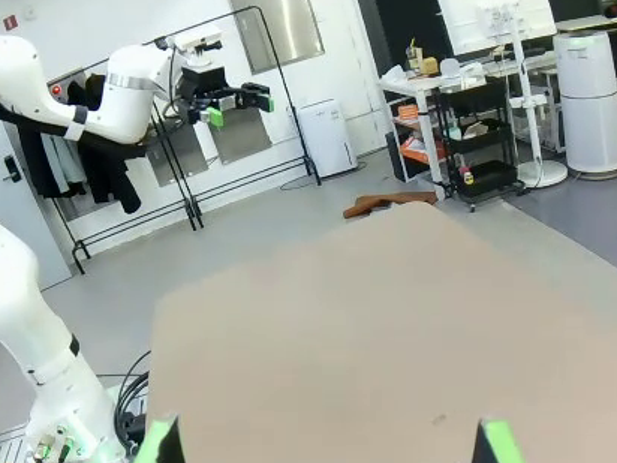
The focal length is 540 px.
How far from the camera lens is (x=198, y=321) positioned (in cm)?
90.9

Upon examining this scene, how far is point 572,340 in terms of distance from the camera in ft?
1.916

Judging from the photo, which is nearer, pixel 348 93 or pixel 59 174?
pixel 59 174

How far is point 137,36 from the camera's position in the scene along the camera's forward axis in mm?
3810

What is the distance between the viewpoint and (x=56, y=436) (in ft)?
2.713

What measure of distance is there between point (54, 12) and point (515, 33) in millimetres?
3290

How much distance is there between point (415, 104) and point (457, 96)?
525 mm

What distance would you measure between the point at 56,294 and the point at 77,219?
2.173ft

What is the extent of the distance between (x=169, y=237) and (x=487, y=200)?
2403 mm

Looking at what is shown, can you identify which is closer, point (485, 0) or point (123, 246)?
point (485, 0)

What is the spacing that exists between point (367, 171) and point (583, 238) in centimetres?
201.9

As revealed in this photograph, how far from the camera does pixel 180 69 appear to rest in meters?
0.872

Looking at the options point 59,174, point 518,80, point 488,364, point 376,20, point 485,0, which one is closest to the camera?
point 488,364

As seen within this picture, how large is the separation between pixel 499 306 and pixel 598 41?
102.75 inches

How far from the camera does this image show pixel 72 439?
831mm

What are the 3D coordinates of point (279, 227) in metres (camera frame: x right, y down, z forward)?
(-0.199, -0.032, 3.655)

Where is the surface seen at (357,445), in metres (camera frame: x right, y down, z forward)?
(0.054, 0.231, 0.546)

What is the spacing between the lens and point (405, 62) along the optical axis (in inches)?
171.71

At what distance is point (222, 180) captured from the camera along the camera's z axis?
14.220ft

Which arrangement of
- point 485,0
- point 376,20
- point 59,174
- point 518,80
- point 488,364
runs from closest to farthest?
point 488,364 < point 485,0 < point 518,80 < point 59,174 < point 376,20

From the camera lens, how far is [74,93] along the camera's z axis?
3688 mm

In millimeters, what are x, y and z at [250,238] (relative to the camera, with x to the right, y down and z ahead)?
(-391, 49, 3611)

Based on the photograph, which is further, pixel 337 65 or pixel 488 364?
pixel 337 65
